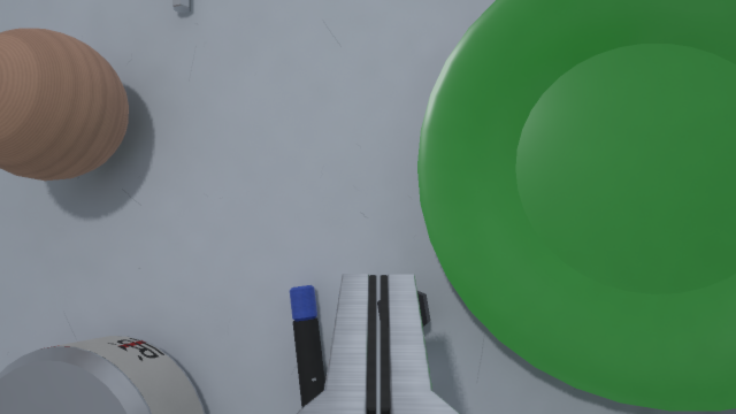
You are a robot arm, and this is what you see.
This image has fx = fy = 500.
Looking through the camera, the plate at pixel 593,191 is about 16.2 centimeters away.
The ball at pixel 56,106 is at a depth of 16.9 centimeters.
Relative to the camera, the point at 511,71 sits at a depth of 16.6 centimeters.
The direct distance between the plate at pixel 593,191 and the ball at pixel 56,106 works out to 18.1 centimeters.
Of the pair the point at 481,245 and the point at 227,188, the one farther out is the point at 227,188.
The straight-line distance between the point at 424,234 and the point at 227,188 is 8.2 centimeters.
